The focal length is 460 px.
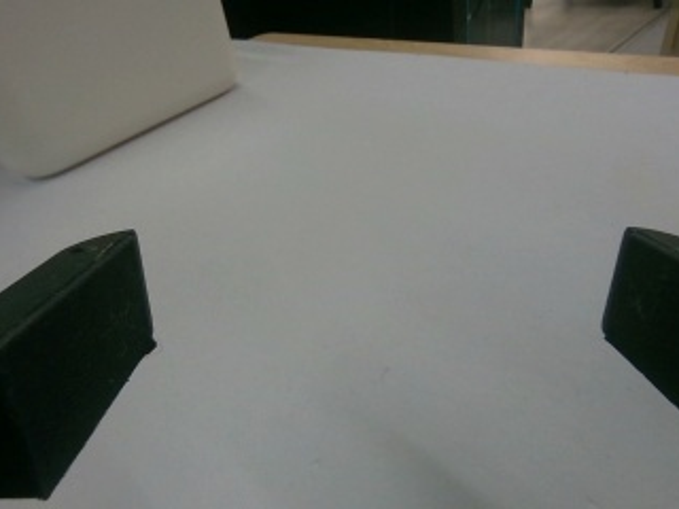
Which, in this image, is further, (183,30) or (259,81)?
(259,81)

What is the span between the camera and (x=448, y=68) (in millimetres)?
435

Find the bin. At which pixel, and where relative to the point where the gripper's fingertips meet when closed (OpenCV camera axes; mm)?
[75, 75], offset (-226, -153, 264)

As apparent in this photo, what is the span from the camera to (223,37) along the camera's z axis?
0.46 m

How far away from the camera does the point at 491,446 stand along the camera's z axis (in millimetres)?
150

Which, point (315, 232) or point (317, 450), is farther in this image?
point (315, 232)

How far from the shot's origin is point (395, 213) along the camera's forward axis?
0.867ft

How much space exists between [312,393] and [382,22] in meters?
1.61

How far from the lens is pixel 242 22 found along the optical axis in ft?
3.65

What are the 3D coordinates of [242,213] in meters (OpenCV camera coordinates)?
(-0.061, -0.026, 0.294)

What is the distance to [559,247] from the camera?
21.7 cm

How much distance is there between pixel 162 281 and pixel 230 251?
4.0 cm

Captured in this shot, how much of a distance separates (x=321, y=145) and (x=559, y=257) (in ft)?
0.66

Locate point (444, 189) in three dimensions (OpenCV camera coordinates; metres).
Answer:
(0.063, -0.038, 0.274)

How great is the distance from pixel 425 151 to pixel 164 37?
0.27 meters

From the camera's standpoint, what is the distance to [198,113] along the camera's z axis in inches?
18.15

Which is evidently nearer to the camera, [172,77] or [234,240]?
[234,240]

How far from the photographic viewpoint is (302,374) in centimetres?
18.7
